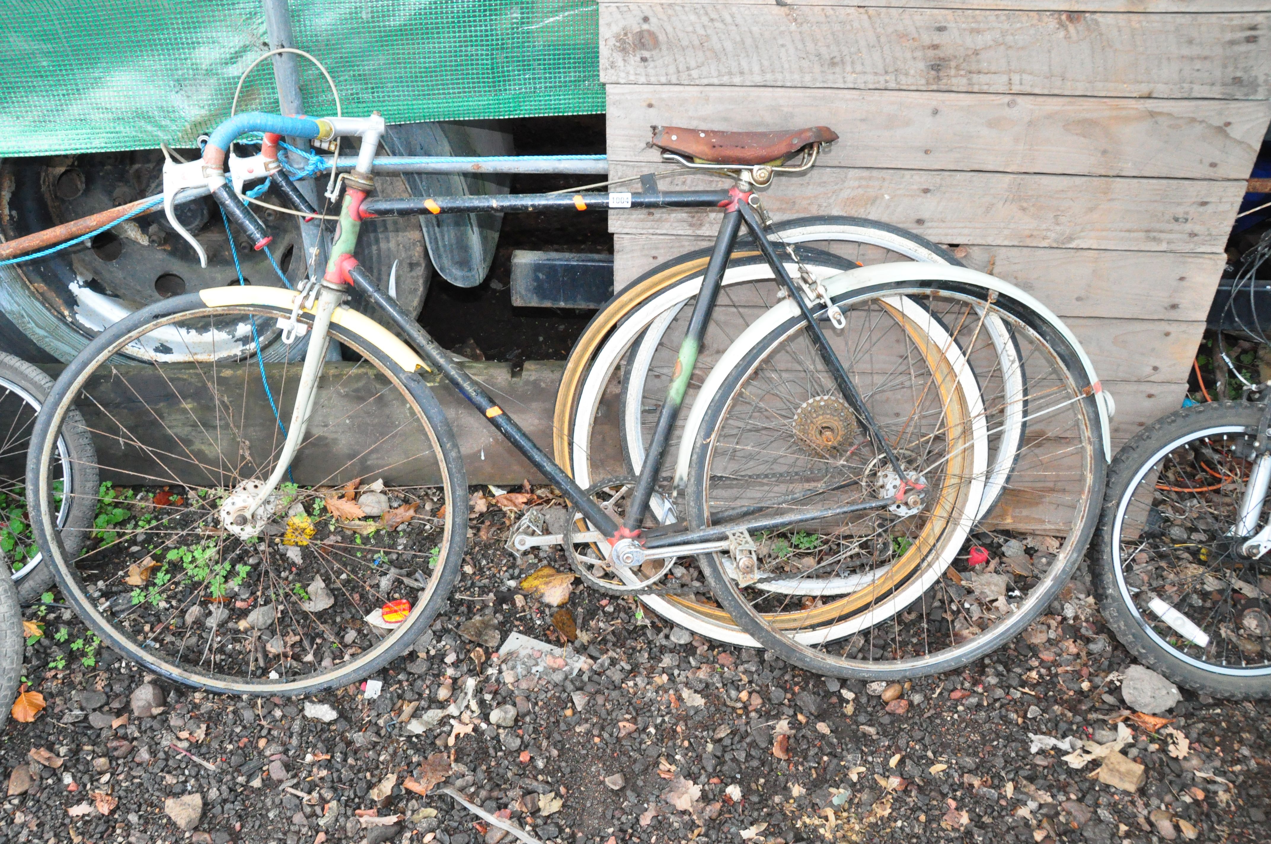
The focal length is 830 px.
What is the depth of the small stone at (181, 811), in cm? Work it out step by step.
Edges: (164, 809), (202, 809)
Real size ≈ 11.1 cm
Apparent size = 202 − 164 = 38 px
Depth = focal length × real size ÷ apparent size = 830 × 11.1 ÷ 38 = 242.4 cm
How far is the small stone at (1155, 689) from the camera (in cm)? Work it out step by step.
Edges: (1124, 673), (1175, 704)
Real size ≈ 19.6 cm
Apparent size = √((1175 − 1124)² + (704 − 673)²) = 60 px
Depth = focal length × real size ÷ apparent size = 830 × 19.6 ÷ 60 = 271.1 cm
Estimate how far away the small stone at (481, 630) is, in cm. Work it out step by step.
Edges: (458, 630), (499, 630)
Real size ≈ 14.6 cm
Apparent size = 499 − 458 = 41 px
Depth = focal length × real size ÷ apparent size = 830 × 14.6 ÷ 41 = 295.6 cm
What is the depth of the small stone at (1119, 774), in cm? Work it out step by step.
Edges: (1102, 761), (1144, 782)
Real size ≈ 14.1 cm
Apparent size = √((1144 − 1102)² + (782 − 761)²) = 47 px
Depth = focal length × real size ÷ apparent size = 830 × 14.1 ÷ 47 = 249.0 cm
